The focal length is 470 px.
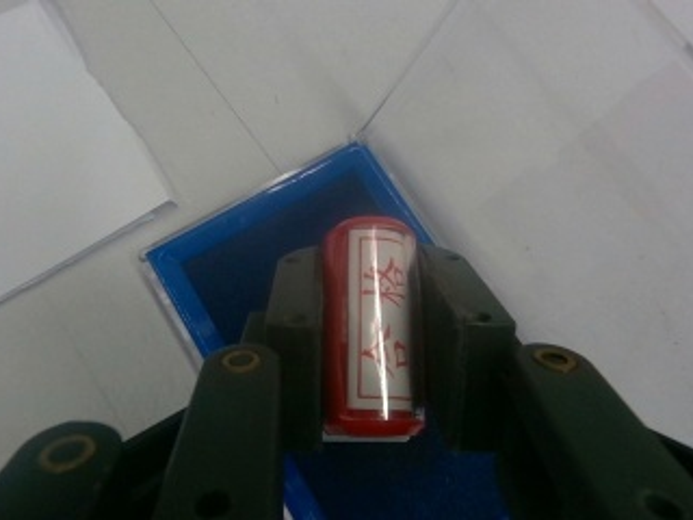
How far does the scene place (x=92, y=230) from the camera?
0.519 ft

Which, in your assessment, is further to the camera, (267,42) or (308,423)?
(267,42)

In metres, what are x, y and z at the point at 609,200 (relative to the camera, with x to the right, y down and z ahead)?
(0.104, -0.024, 0.190)

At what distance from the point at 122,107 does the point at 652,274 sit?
0.696 feet

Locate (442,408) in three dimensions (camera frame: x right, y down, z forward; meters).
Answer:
(0.016, 0.025, 0.081)

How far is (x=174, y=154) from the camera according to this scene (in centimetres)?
17.3

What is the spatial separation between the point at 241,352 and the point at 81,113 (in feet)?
0.48

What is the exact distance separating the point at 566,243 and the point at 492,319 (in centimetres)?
12.3

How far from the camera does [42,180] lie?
0.531 feet

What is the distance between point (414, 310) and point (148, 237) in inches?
4.33

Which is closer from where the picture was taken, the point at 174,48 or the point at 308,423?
the point at 308,423

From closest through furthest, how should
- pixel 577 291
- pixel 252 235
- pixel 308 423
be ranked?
1. pixel 308 423
2. pixel 252 235
3. pixel 577 291

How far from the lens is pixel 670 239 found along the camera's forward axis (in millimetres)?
188

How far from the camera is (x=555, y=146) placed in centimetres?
19.3

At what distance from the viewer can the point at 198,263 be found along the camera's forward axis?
14.7cm

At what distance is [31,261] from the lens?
0.15 meters

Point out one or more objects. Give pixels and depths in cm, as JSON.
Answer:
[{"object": "red stamp", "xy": [373, 326], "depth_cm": 8.9}]

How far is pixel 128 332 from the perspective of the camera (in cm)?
15.3
